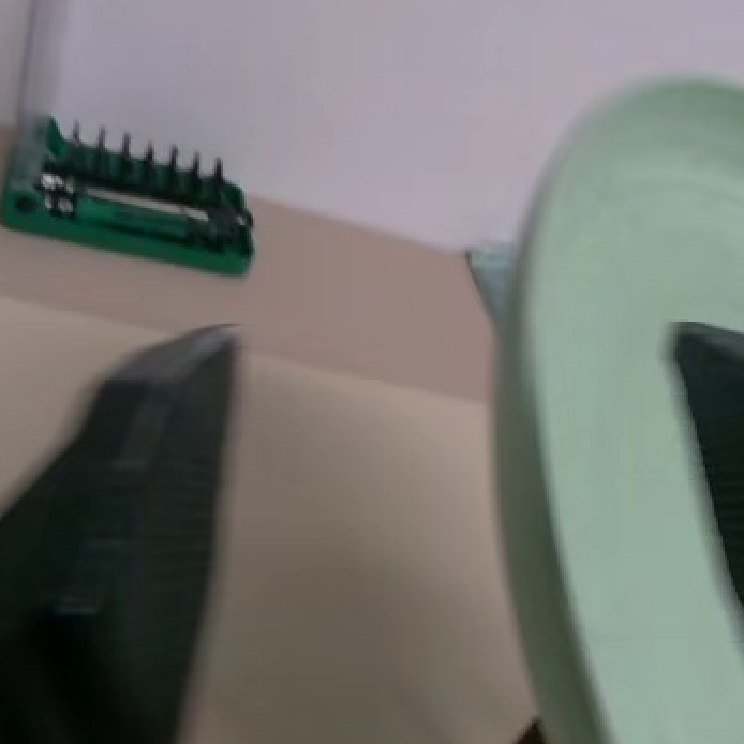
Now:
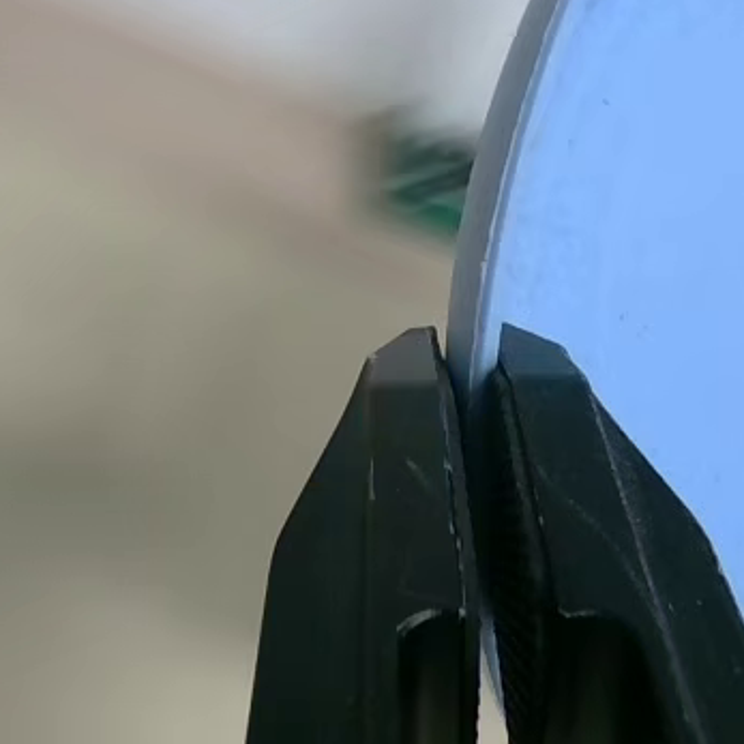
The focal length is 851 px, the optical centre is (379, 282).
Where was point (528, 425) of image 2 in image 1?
on the gripper
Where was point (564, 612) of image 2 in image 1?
on the gripper
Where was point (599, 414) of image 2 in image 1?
on the gripper
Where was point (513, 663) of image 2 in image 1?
on the gripper
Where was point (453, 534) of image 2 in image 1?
on the gripper
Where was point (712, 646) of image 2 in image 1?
on the gripper
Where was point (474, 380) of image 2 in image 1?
on the gripper
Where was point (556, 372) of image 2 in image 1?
on the gripper
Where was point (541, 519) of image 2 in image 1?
on the gripper
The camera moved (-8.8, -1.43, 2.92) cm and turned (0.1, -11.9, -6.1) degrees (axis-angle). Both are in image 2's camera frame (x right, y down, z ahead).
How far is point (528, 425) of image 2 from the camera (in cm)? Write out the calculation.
In image 1: it moves with the camera, so can't triangulate
Depth by eye: about 7.5 cm
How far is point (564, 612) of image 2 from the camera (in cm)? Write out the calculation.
In image 1: it moves with the camera, so can't triangulate
Depth by eye: about 6.0 cm
